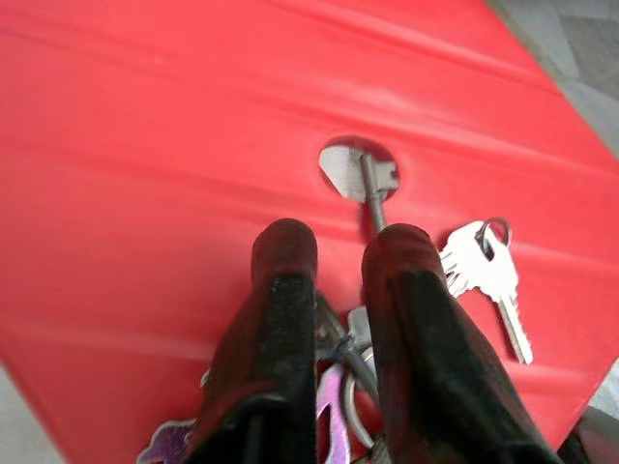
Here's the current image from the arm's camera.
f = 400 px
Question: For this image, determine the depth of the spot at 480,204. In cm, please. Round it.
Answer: 17 centimeters

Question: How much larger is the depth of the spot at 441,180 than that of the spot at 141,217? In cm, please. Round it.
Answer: 4 centimeters

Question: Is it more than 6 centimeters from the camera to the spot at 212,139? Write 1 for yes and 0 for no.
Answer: 1

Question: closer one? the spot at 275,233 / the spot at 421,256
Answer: The spot at 421,256

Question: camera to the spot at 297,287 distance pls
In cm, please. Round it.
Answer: 7 centimeters

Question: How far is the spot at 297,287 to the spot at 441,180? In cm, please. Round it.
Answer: 12 centimeters

